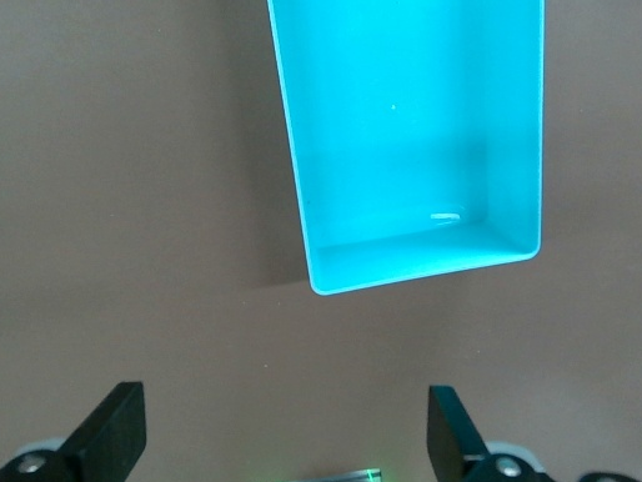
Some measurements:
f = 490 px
Tell me whether pixel 381,387 is closer to the camera than pixel 126,5.
=> Nope.
Find out if the bin seen at 426,255 is farther than 8.3 in from the camera
If something is missing from the image, reply can't see it.
=> Yep.
What's the depth of pixel 129,164 in this frame? Roughly is fine.
=> The camera is 20 in from pixel 129,164.
